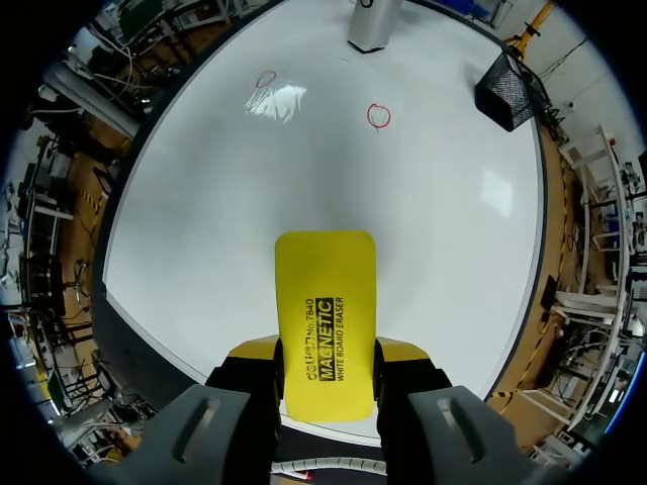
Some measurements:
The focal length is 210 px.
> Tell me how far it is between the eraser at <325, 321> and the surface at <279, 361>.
Roughly 2.8 centimeters in a straight line.
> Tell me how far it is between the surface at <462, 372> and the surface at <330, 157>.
Roughly 27.9 centimeters in a straight line.
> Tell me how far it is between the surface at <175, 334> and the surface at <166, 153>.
Roughly 23.2 centimeters in a straight line.
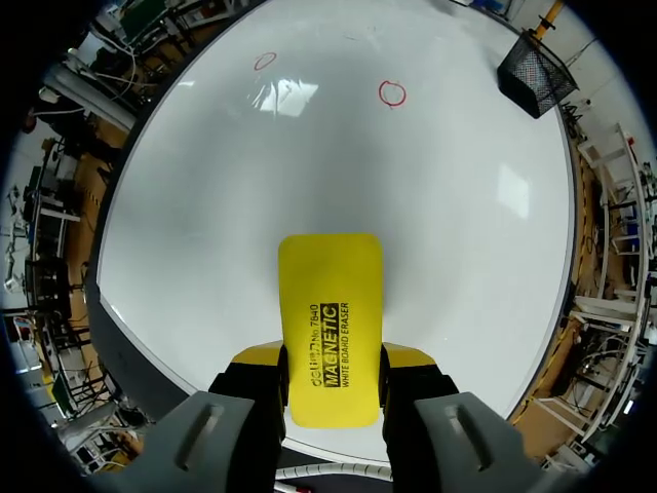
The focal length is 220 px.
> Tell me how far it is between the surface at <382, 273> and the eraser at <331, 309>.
Roughly 2.8 centimeters in a straight line.
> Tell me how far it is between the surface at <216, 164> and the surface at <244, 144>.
Roughly 3.3 centimeters in a straight line.
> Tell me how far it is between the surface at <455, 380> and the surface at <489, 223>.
Roughly 14.1 centimeters in a straight line.
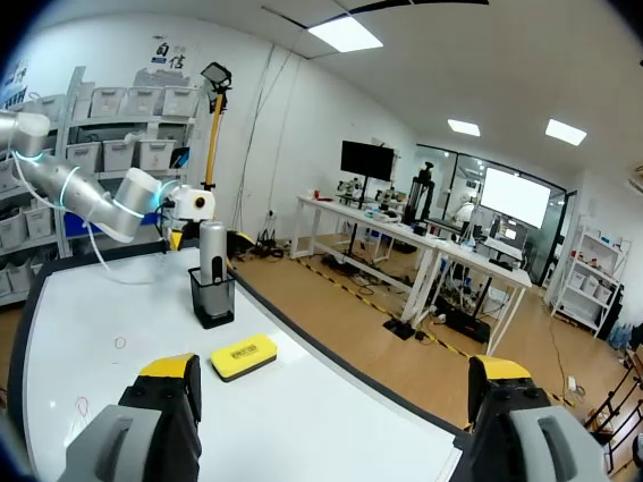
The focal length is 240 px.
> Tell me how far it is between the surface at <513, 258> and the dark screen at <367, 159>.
Roughly 173.2 centimeters in a straight line.
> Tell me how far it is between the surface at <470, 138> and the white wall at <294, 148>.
Roughly 383.8 centimeters in a straight line.
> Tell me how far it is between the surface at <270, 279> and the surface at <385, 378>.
Roughly 141.2 centimeters in a straight line.
